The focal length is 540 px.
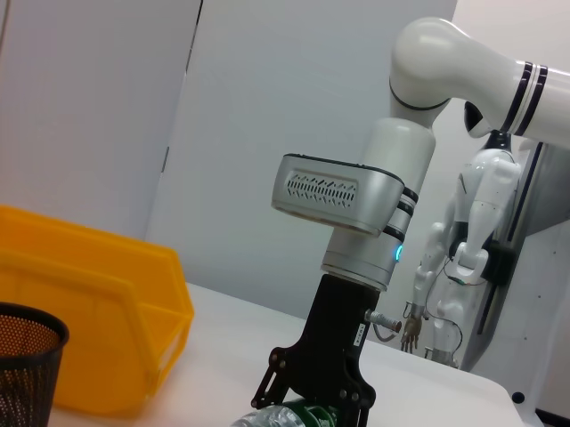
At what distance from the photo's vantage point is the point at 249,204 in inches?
35.37

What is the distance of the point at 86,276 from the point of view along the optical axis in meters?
0.411

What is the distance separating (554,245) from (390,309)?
3.041 feet

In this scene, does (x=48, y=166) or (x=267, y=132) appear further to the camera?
(x=267, y=132)

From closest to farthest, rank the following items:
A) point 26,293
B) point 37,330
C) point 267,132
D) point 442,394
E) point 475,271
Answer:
point 37,330, point 26,293, point 442,394, point 267,132, point 475,271

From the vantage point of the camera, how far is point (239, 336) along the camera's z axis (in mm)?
694

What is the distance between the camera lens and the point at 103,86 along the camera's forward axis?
0.660m

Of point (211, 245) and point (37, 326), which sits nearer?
point (37, 326)

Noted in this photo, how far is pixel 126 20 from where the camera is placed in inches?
26.11

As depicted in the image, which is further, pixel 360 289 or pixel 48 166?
pixel 48 166

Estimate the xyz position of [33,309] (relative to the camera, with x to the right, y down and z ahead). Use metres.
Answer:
(-0.163, 0.062, 0.365)

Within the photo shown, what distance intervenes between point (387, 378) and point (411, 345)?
178.6 centimetres

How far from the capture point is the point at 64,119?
60.5cm

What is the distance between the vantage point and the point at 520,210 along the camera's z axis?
1872 mm

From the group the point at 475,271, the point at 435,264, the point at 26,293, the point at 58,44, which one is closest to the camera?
the point at 26,293

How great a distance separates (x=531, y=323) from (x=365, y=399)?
1700 mm

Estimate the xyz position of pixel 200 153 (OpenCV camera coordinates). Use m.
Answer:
(-0.128, -0.102, 0.887)

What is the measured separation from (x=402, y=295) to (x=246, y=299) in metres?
1.809

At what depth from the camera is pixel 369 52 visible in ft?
2.808

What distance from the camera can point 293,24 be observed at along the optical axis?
2.788ft

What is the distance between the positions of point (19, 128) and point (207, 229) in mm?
407

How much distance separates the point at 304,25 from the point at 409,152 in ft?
1.488

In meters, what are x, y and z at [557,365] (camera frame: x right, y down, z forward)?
(1.337, 0.721, 2.637)
